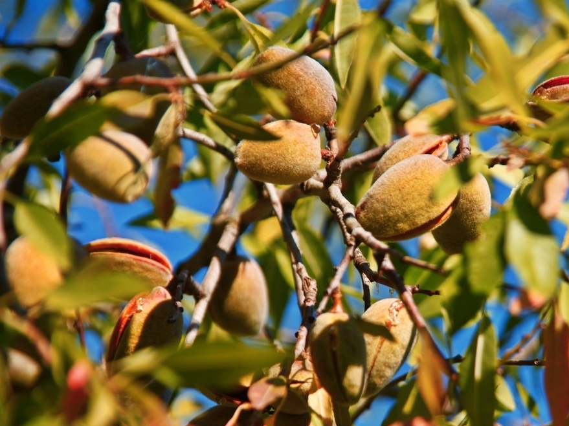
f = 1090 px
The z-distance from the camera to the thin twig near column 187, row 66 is 19 in.
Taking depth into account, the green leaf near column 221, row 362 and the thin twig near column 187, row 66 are 8 in apart.
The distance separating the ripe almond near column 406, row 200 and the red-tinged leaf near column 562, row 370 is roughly 4 in.
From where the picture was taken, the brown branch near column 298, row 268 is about 18 in away.
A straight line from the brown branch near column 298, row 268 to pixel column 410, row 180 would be 3 in long.
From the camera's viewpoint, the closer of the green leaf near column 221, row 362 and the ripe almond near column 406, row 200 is the green leaf.
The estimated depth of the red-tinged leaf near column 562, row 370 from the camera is 14 in.
